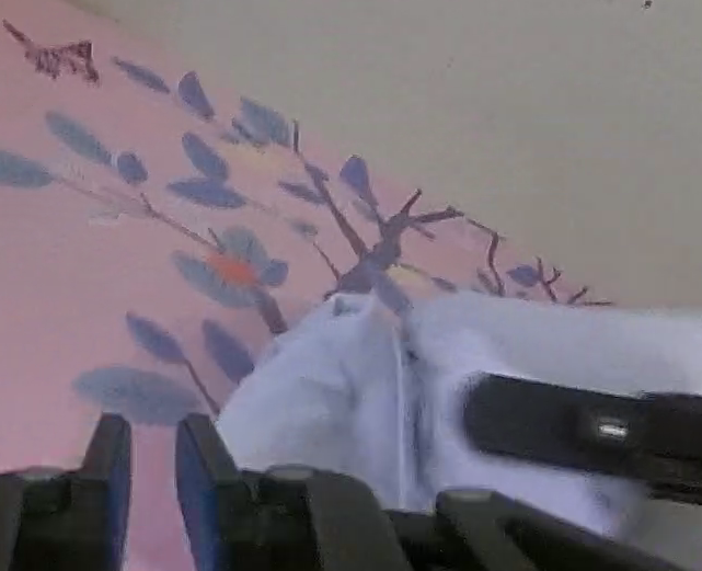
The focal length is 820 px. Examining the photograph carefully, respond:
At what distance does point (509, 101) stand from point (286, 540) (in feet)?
1.587

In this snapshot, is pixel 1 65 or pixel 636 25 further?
pixel 636 25

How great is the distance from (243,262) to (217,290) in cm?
3.8

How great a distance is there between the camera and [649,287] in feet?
2.018

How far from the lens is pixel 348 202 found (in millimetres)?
512

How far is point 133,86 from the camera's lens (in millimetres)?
467

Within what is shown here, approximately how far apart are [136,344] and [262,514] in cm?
18.9

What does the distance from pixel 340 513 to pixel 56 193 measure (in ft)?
0.891

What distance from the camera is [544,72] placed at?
0.531 meters

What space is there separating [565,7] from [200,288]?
0.328 metres

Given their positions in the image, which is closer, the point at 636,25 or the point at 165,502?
the point at 165,502

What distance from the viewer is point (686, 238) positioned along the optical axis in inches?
23.37

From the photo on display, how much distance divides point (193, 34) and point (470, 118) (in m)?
0.195

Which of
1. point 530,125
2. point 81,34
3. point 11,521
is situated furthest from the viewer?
point 530,125

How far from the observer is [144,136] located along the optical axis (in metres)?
0.419

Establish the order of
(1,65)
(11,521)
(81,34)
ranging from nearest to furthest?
(11,521) < (1,65) < (81,34)

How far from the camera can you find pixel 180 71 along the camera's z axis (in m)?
0.517

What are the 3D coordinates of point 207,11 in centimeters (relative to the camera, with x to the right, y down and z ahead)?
(-8.9, -17.8, 50.6)

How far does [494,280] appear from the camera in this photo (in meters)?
0.552

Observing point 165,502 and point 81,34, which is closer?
point 165,502

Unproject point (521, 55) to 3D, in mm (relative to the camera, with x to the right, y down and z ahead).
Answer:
(119, -150, 525)

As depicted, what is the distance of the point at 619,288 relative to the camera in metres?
0.615

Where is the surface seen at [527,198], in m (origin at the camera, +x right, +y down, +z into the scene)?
(0.128, -0.060, 0.578)
